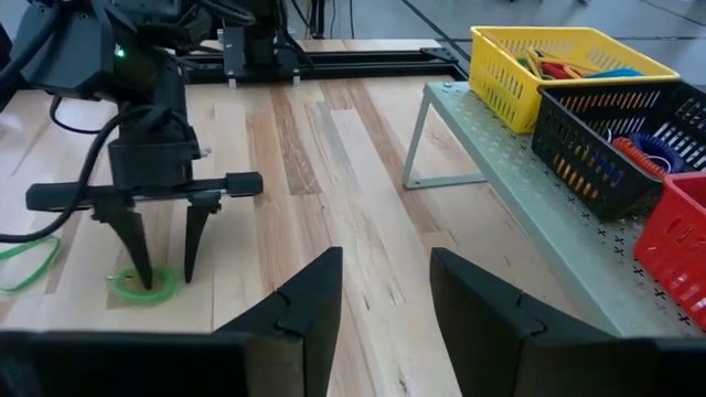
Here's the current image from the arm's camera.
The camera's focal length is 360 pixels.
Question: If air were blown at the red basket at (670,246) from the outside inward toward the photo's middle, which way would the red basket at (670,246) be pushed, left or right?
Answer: Left

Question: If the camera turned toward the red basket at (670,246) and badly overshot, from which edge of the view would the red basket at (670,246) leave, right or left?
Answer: Left

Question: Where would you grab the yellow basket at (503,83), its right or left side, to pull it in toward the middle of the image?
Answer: Left

